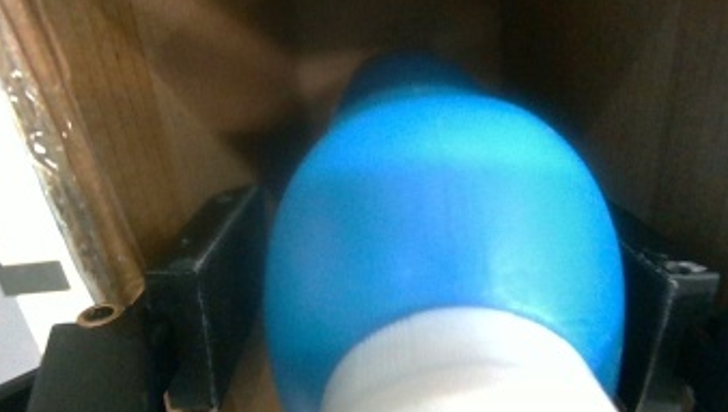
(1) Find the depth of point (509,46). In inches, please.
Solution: 7.7 inches.
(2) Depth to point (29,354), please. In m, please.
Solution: 1.195 metres.
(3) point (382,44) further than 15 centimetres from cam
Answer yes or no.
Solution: Yes.
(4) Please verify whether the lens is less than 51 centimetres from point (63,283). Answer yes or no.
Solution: Yes.
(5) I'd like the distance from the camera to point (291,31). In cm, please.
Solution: 20.6 centimetres.
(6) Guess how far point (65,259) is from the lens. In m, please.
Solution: 0.279 metres.
